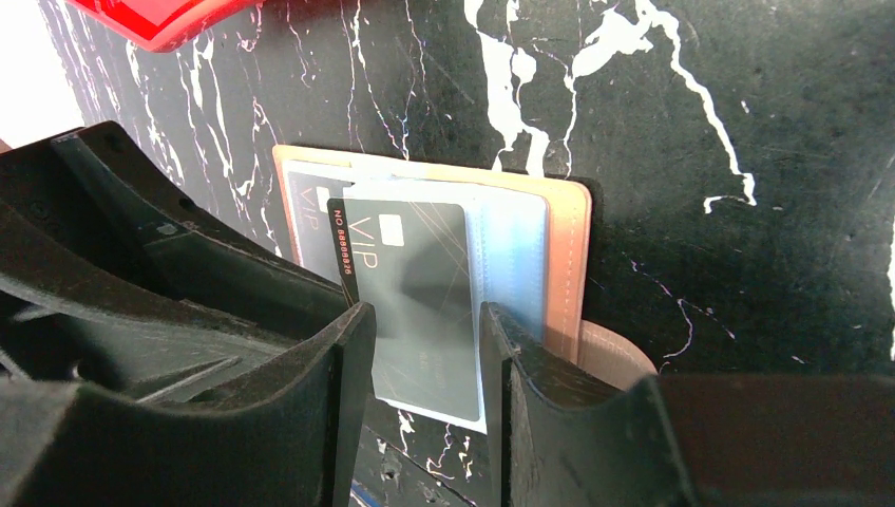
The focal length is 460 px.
Is the pointing axis of your fingers within 27 mm of the black VIP credit card located at 399,240? True or false?
Answer:
true
I need the approach-axis distance from the fingertips to the black VIP credit card located at 399,240.
Answer:
22 mm
